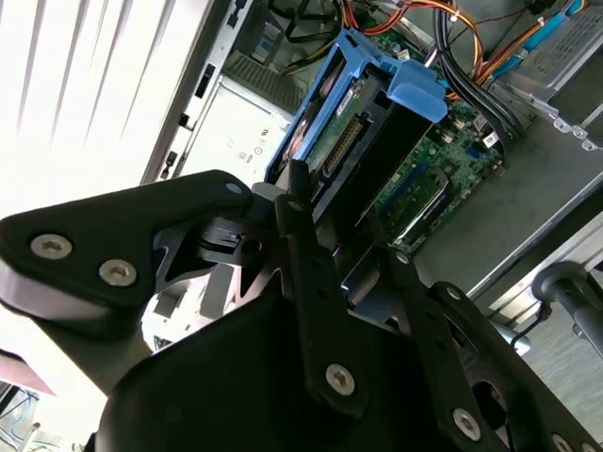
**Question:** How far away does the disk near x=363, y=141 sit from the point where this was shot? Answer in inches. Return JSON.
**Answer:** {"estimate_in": 5.1}

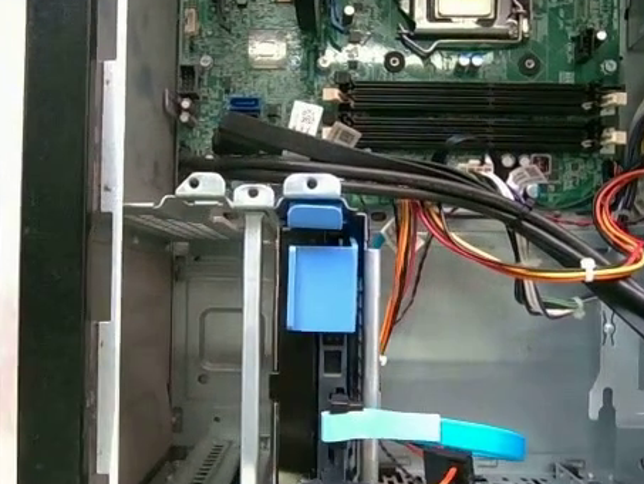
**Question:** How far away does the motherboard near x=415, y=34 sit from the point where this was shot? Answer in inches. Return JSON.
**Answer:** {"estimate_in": 12.6}

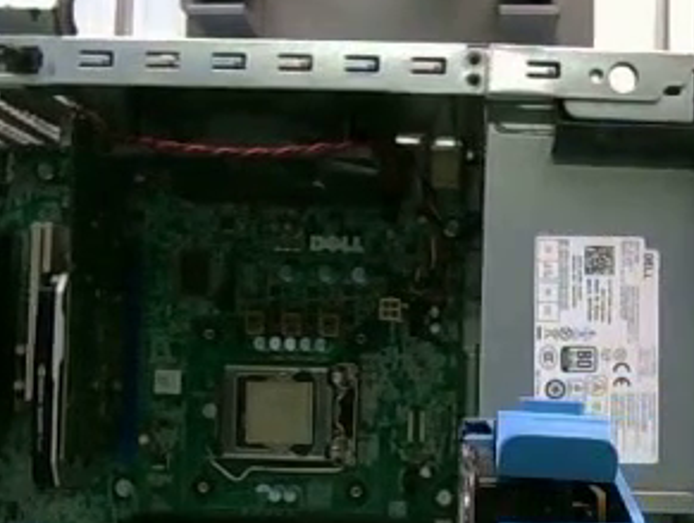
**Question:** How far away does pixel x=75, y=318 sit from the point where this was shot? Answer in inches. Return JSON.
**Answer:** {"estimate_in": 16.3}

